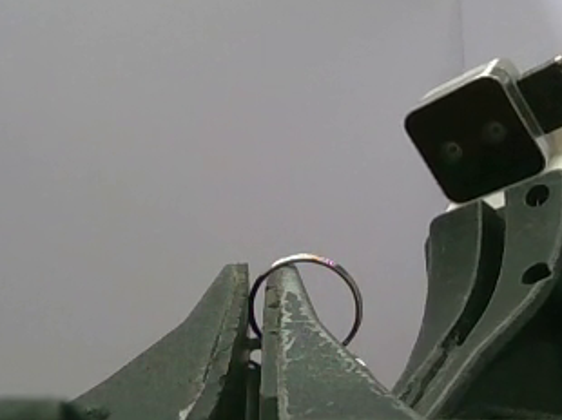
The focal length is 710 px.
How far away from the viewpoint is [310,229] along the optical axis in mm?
800

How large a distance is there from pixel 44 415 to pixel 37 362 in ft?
2.054

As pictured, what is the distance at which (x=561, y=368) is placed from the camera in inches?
7.36

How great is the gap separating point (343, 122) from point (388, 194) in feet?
0.366

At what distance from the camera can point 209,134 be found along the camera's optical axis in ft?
2.387

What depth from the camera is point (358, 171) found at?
848mm

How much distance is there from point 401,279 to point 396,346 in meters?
0.081

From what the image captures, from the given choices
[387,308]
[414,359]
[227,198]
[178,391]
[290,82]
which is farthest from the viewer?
[387,308]

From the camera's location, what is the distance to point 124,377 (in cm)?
9.0

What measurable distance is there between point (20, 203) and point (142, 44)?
19.5 centimetres

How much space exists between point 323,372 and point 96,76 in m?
0.613

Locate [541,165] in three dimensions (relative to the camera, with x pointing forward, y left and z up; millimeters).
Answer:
(246, -92, 16)

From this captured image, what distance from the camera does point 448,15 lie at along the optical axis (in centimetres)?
97.5

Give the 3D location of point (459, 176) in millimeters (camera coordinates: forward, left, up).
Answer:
(260, -66, 13)

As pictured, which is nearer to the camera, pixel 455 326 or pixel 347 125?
pixel 455 326

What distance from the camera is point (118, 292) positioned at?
66.4 centimetres

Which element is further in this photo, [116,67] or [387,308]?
[387,308]

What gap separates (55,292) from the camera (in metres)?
0.630

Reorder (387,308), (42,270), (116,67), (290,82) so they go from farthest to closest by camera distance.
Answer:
(387,308) > (290,82) > (116,67) > (42,270)

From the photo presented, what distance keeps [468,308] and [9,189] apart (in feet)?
1.663

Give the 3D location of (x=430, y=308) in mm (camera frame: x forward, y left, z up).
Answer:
(203, -43, -28)

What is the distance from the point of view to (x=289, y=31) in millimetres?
797

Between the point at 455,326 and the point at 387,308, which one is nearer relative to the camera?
the point at 455,326
